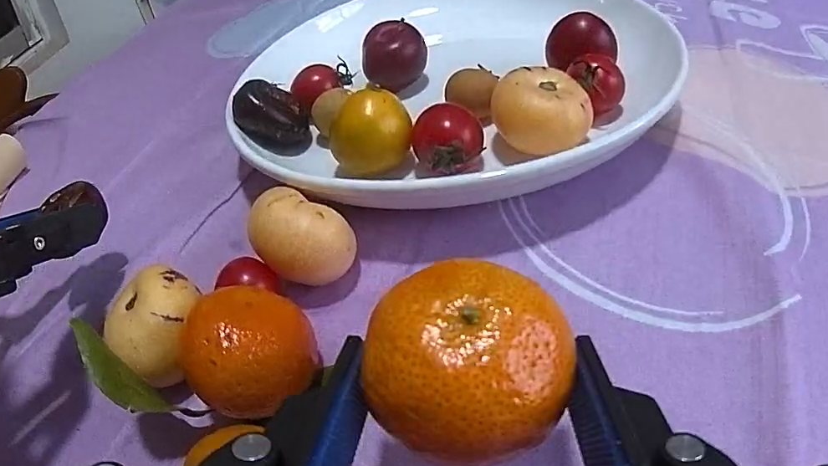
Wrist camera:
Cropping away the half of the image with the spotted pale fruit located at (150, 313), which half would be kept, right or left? right
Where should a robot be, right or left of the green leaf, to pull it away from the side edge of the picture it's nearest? right
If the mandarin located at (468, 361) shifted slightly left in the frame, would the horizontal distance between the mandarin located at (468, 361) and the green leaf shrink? yes
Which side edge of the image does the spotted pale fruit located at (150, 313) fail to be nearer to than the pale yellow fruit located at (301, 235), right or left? right
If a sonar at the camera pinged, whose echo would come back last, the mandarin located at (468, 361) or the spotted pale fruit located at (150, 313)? the spotted pale fruit
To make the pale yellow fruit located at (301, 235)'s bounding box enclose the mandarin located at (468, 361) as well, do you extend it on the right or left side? right
